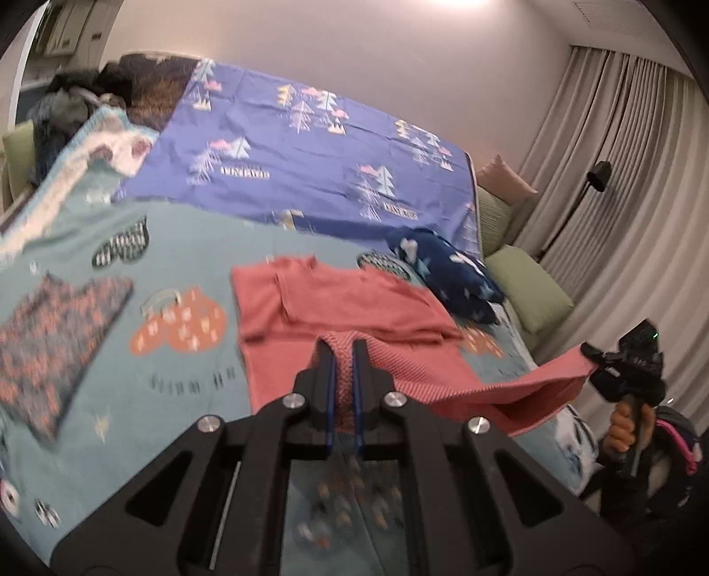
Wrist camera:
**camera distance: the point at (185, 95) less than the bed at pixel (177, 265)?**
no

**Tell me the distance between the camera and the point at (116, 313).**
It's 31.2 cm away.

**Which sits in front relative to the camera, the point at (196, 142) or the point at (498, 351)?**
Closer: the point at (498, 351)

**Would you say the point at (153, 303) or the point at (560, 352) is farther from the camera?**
The point at (560, 352) is further.

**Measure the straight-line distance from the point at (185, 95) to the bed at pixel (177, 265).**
Somewhere around 87.0 cm.

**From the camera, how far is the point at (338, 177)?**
The point at (338, 177) sits about 91.8 cm away.

